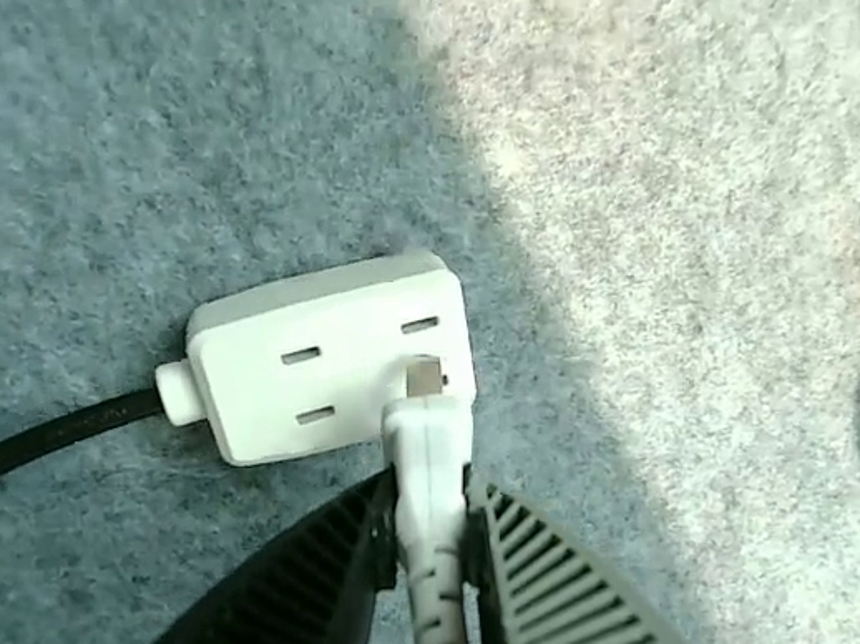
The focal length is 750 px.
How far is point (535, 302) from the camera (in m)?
0.161
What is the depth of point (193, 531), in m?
0.164
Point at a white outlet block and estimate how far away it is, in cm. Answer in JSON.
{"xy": [324, 380], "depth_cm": 13.6}
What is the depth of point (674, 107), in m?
0.151
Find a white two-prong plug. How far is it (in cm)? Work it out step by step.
Pixel: (427, 447)
Edges: (395, 513), (465, 513)
Size in pixels = 465 − 395 = 70 px
Actual size ≈ 1.1 cm
Depth = focal length × actual size ÷ size in pixels = 750 × 1.1 ÷ 70 = 11.8 cm
